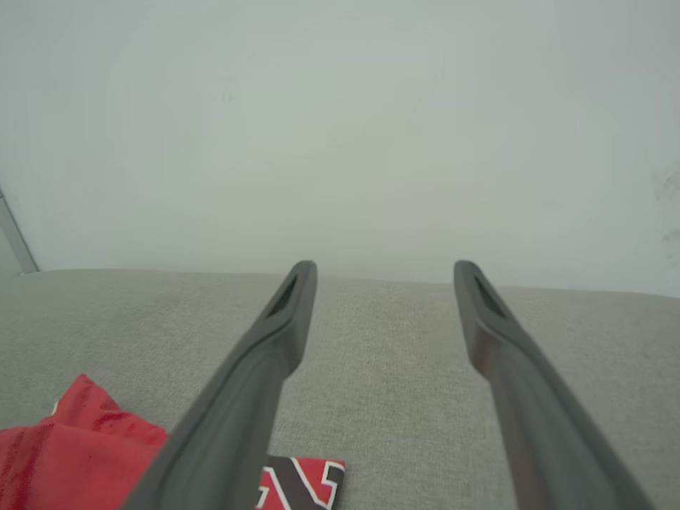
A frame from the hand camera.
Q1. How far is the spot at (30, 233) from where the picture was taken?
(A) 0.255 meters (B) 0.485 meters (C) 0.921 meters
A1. (C)

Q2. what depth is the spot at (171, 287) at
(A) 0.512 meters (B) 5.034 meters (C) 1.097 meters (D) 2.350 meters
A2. (A)

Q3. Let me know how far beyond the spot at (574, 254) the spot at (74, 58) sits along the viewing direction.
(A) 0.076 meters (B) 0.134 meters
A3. (B)

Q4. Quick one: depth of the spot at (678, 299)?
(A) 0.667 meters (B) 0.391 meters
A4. (B)

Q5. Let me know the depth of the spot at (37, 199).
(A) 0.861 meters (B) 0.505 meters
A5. (A)

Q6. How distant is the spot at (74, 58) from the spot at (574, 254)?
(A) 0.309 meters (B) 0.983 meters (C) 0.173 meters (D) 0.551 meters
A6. (B)

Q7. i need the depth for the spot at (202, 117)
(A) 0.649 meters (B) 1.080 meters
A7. (A)

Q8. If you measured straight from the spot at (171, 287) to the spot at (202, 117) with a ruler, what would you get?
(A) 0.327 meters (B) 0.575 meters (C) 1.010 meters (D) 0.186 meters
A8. (A)

